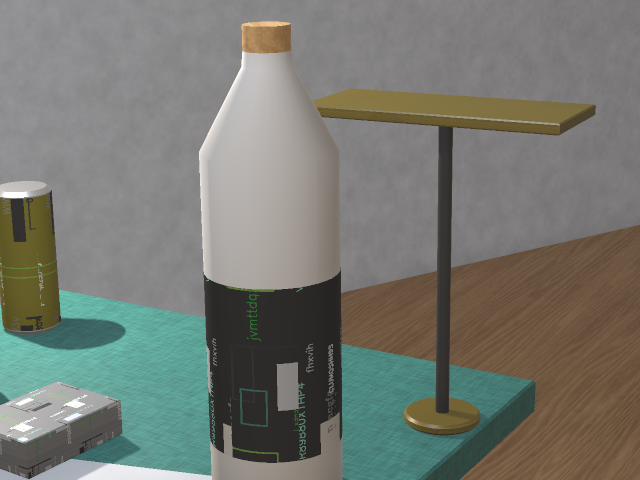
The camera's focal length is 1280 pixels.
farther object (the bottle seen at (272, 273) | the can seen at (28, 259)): The can
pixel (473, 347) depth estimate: 3.42 meters
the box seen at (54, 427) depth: 0.90 meters
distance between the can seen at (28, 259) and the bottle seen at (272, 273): 0.44 meters
